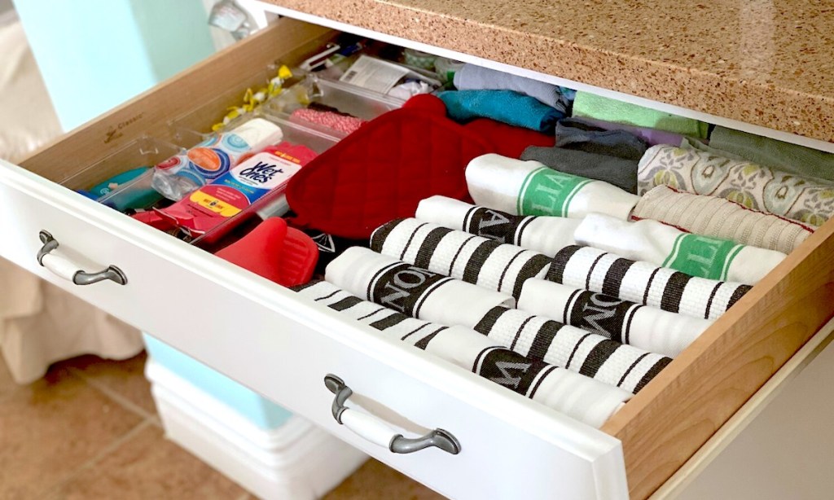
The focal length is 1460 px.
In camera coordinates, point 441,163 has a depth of 1.56 m.
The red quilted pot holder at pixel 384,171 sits 1.55 m from the camera.
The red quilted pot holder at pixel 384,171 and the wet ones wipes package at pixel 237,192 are 0.16 m apart.
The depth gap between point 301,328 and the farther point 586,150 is 0.26 m.
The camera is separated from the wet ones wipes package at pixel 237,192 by 1.55 m.
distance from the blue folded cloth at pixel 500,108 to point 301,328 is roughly 0.45 m
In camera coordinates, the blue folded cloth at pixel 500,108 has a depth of 1.59 m.
